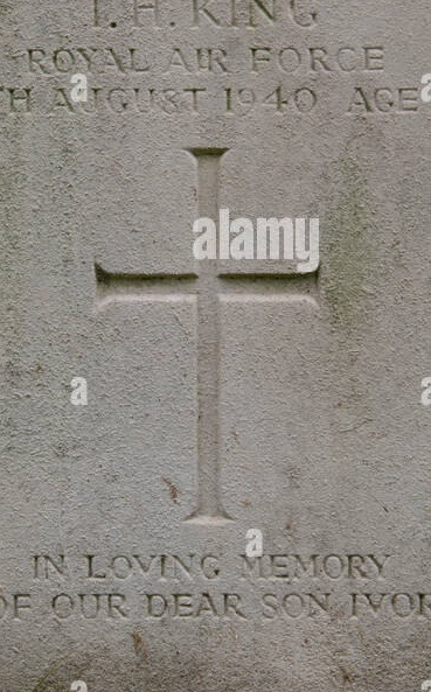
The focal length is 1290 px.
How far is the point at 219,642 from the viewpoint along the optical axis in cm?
270

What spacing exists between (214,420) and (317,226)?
0.45m

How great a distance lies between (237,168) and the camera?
2609 mm

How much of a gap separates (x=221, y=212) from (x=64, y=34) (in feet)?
1.56

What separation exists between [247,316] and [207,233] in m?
0.19

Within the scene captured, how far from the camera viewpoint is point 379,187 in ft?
8.54

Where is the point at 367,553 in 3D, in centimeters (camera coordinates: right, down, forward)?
(31, 43, 267)

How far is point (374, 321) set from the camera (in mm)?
2634

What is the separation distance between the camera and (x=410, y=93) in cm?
258

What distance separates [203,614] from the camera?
2.70 m

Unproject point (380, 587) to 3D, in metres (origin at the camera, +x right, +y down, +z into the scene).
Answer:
(0.34, 0.50, 2.68)

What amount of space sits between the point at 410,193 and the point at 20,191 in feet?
2.59

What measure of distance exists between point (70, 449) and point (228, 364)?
37cm

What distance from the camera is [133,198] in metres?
2.63

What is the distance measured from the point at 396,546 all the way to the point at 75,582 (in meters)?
0.67

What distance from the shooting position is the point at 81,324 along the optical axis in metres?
2.65

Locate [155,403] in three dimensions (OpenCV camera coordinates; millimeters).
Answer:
(-122, 117, 2674)

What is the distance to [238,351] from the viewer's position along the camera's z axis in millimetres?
2670
